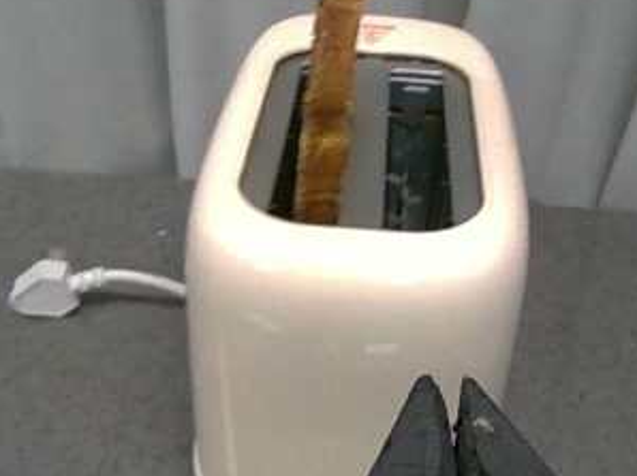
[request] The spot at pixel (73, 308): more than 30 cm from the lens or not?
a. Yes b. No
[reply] a
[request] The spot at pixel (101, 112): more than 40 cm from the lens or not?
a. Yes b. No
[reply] a
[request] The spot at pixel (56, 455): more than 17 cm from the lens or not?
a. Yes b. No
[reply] a
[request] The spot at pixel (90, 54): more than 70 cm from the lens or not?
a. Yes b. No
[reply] b
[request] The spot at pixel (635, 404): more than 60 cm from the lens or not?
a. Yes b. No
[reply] b
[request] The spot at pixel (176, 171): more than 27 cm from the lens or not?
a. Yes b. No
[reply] a
